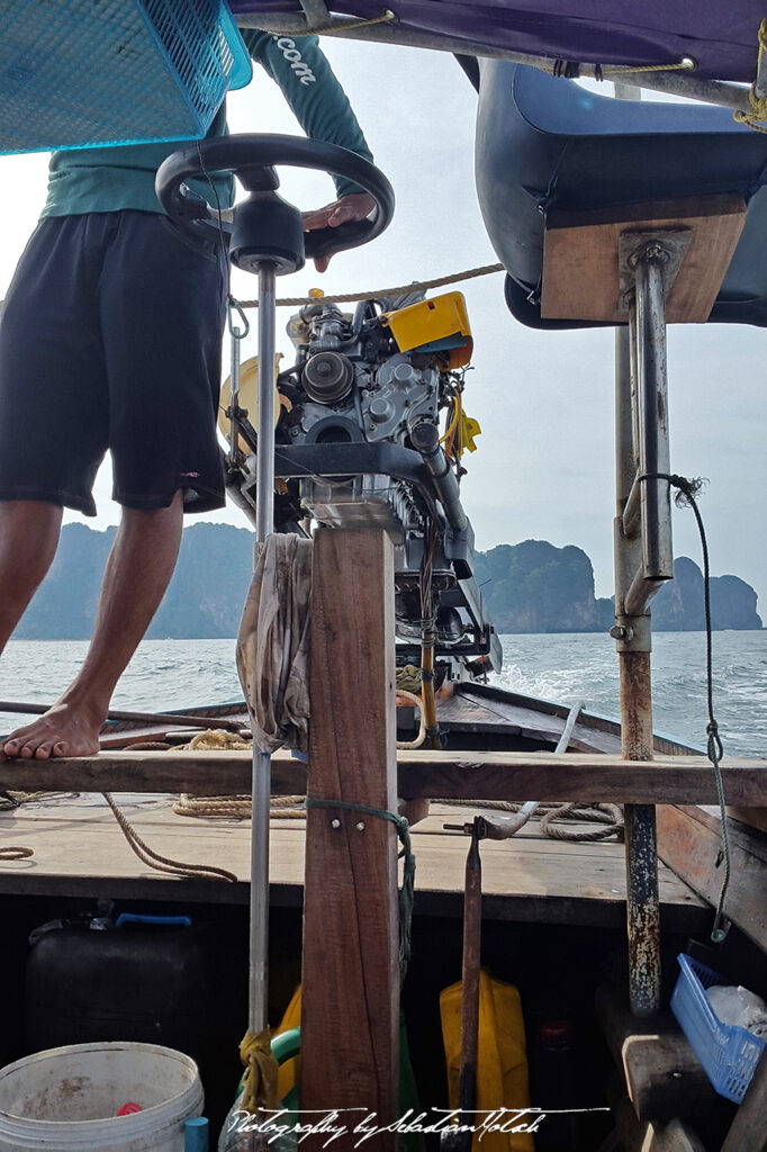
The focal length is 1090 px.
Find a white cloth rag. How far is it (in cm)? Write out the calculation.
Pixel: (277, 642)
Edges: (274, 752), (279, 534)
Size in pixels = √((279 - 274)² + (752 - 534)²) = 218 px
True size ≈ 33.6 cm
Distance from the camera = focal length · true size / size in pixels = 1090 · 33.6 / 218 = 168.0 cm
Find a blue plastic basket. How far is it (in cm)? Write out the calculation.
Pixel: (712, 1035)
Edges: (678, 956), (745, 1094)
Size in pixels = √((745 - 678)² + (1094 - 956)²) = 153 px
True size ≈ 24.4 cm
Distance from the camera = focal length · true size / size in pixels = 1090 · 24.4 / 153 = 173.8 cm
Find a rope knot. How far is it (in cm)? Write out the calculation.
Pixel: (258, 1071)
Edges: (258, 1033), (259, 1110)
Size in pixels = √((259 - 258)² + (1110 - 1033)²) = 77 px
True size ≈ 11.8 cm
Distance from the camera = focal length · true size / size in pixels = 1090 · 11.8 / 77 = 167.0 cm
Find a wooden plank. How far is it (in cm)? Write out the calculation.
Pixel: (351, 838)
Edges: (351, 534), (370, 1148)
Size in pixels = √((370 - 351)² + (1148 - 534)²) = 614 px
True size ≈ 94.2 cm
Distance from the camera = focal length · true size / size in pixels = 1090 · 94.2 / 614 = 167.2 cm
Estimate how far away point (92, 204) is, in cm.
233.3
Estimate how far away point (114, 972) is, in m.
2.253
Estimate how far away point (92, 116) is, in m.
1.574
